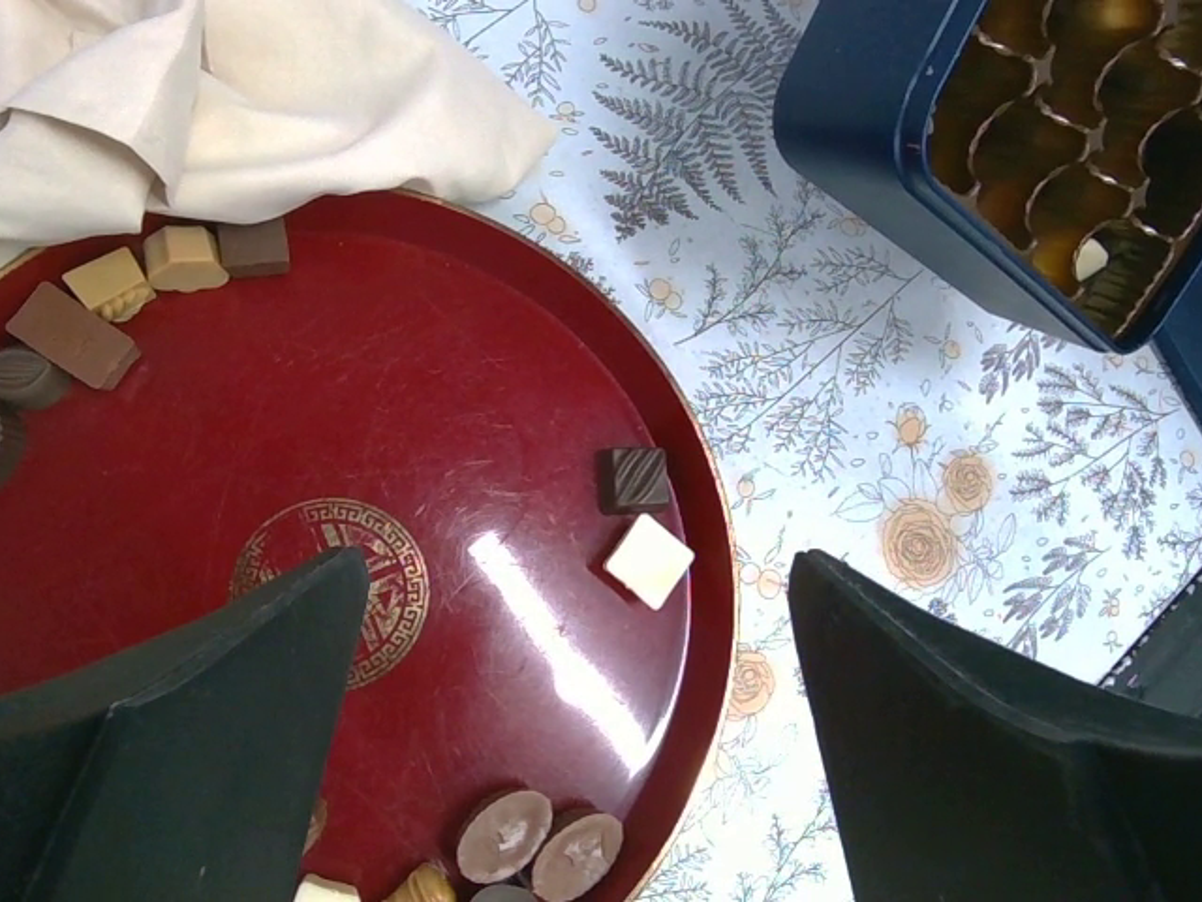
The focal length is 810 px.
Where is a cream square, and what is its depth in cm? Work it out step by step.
Pixel: (648, 562)
Endpoints: (620, 540), (678, 581)
Apparent span = √((678 - 620)² + (581 - 540)²) = 71 px
Physical span ≈ 2.8 cm
Depth = focal length × physical span / apparent span = 810 × 2.8 / 71 = 31.9 cm
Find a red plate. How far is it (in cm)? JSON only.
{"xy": [372, 403], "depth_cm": 30.8}
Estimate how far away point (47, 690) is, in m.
0.081
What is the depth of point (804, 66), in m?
0.250
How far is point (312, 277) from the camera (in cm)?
30.9
